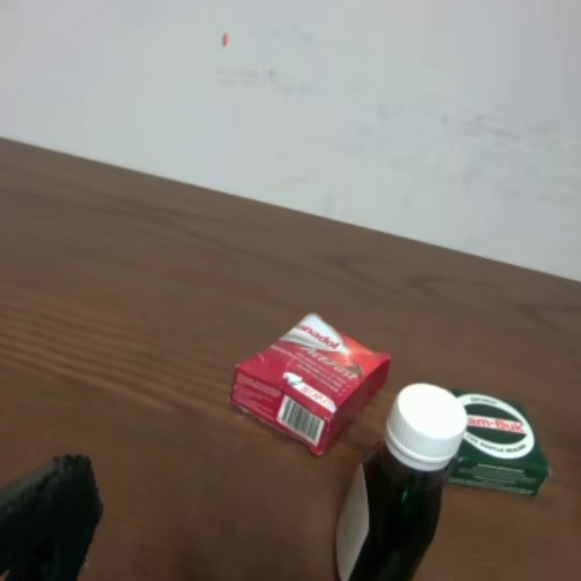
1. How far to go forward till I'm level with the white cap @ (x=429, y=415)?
92 mm.
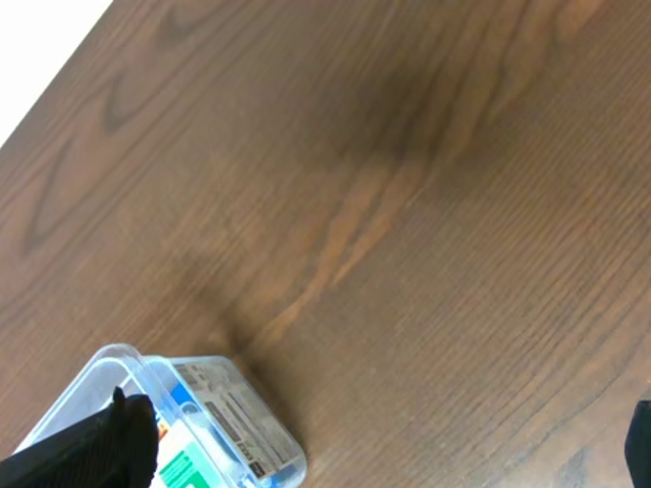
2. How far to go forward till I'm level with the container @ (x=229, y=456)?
131 mm.
